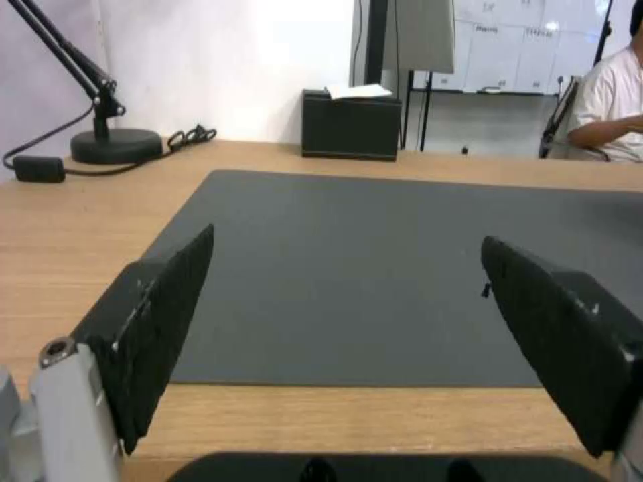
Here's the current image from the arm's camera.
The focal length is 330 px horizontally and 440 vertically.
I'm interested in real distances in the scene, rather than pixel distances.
Between the spot at pixel column 271, row 167 and the spot at pixel column 176, row 429, the distance is 47 cm.
From the look of it, the spot at pixel column 176, row 429 is 18 cm from the camera.
From the viewpoint of this photo, the spot at pixel column 284, row 238 is 37 cm away.
Measured point to point, the spot at pixel column 284, row 238 and the spot at pixel column 212, row 349 are 16 cm apart.
